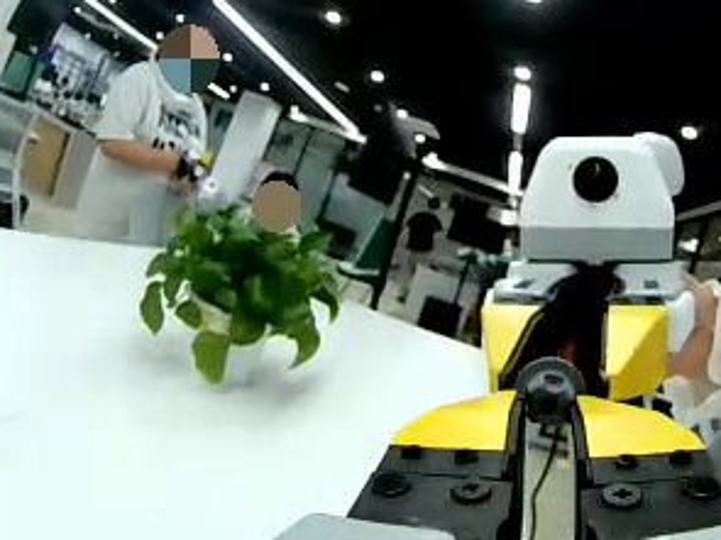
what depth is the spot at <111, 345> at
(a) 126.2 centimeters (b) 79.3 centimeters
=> b
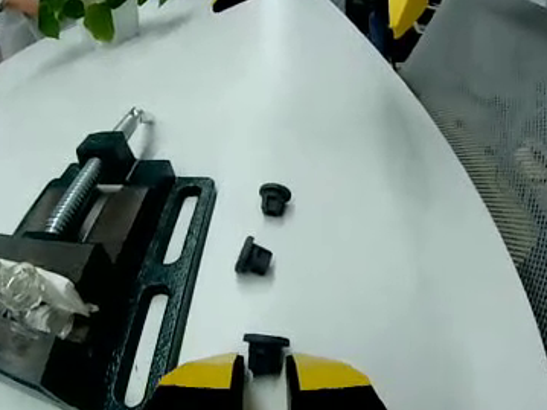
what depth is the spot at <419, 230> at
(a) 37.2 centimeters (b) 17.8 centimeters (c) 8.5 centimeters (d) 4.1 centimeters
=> b
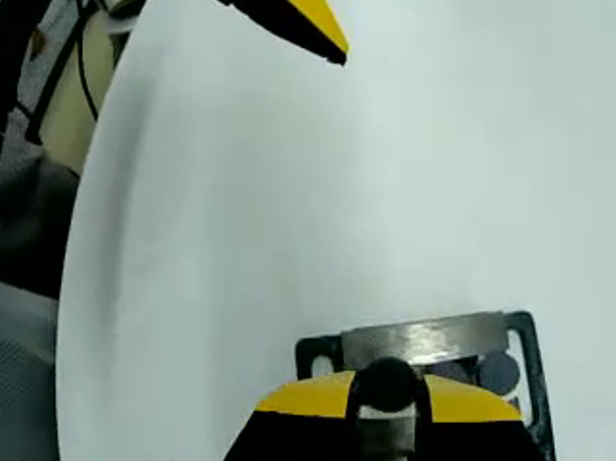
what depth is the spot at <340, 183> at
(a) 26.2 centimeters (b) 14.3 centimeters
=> a
